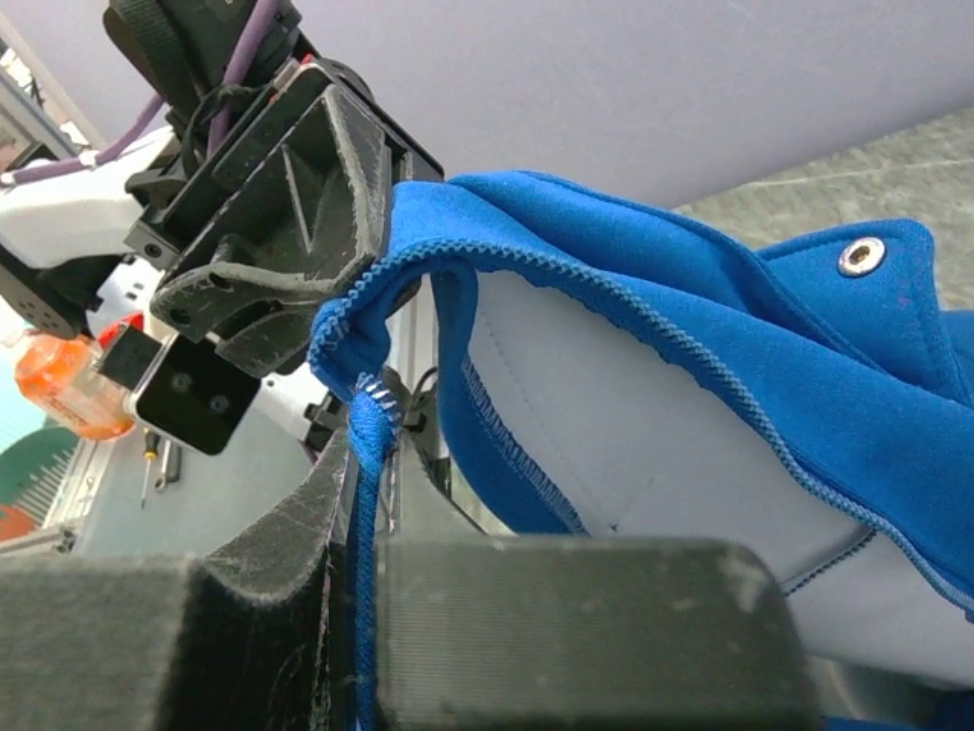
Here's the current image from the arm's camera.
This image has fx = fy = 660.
<question>Is the zipper teeth near column 460, row 247 right of the gripper or left of it?</question>
<answer>Right</answer>
<question>how far forward must the claw go to be level with the zipper teeth near column 460, row 247</question>
<answer>2.7 cm</answer>
